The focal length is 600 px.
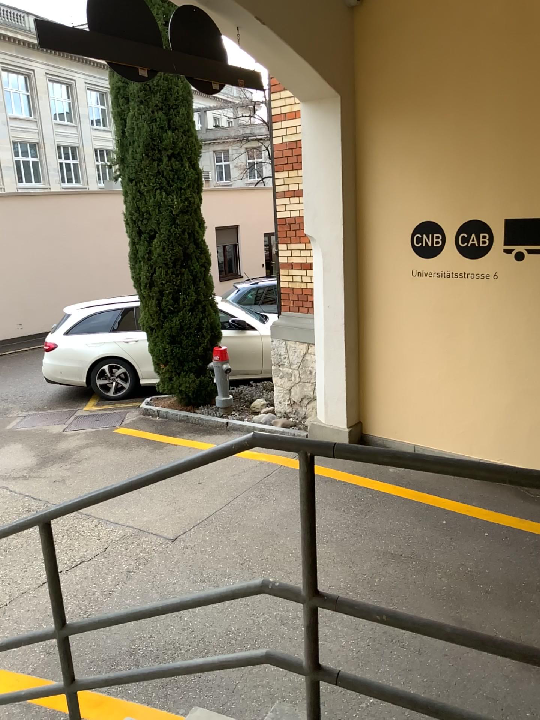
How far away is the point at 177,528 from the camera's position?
15.6 feet

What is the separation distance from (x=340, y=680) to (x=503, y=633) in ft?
7.82

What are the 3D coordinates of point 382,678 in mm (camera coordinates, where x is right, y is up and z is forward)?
(588, -1685, 3086)

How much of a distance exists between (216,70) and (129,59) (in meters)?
0.78

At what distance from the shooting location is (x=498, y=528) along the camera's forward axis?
4.45 metres

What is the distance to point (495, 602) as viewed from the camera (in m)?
3.69

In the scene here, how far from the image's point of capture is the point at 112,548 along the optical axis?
14.9 feet

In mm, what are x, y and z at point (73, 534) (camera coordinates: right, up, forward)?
(-1582, -1474, 4824)

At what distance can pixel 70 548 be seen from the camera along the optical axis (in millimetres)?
4582

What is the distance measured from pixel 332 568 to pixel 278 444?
282 centimetres

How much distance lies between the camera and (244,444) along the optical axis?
5.57ft

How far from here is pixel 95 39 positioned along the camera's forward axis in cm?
350

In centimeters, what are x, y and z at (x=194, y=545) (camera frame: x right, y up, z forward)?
(-56, -144, 445)

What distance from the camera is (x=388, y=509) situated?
4859 millimetres

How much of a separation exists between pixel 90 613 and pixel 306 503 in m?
2.86

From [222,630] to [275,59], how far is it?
13.5ft

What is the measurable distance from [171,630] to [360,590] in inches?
47.7

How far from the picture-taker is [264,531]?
4543mm
